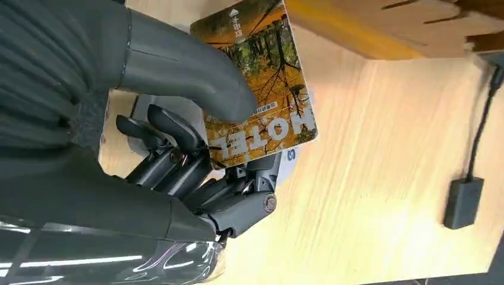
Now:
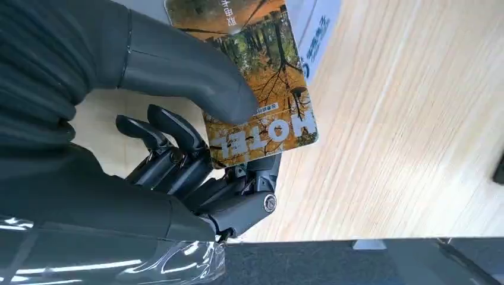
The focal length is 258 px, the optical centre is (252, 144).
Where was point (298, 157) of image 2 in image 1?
[288, 214]
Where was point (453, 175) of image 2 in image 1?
[413, 221]
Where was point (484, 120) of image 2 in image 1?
[429, 175]
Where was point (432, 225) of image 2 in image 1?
[402, 268]
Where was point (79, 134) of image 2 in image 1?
hidden
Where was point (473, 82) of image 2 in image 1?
[416, 147]
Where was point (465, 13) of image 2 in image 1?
[401, 100]
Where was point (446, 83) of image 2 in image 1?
[396, 149]
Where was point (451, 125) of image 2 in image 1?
[404, 180]
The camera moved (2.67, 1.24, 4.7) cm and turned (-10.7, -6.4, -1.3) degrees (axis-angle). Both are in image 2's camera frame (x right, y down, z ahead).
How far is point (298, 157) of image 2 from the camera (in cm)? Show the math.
In image 1: (288, 214)
Lens distortion: small
With the camera's turn undone = (288, 214) rotated by (10.7, 6.4, 1.3) degrees = (315, 166)
Disparity in x = 315 − 298 = 17 px
Pixels from centre = 315 − 252 = 63 px
Depth = (focal length × move right − pixels from centre × move ahead) ÷ disparity = (258 × 2.67 − 63 × 4.7) ÷ 17 = (688.86 − 296.1) ÷ 17 = 392.76 ÷ 17 = 23.1 cm
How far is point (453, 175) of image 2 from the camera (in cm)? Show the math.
In image 1: (413, 221)
Lens distortion: small
With the camera's turn undone = (413, 221) rotated by (10.7, 6.4, 1.3) degrees = (447, 179)
Disparity in x = 447 − 453 = -6 px, too small to triangulate
Depth by eye ≈ 32.2 cm
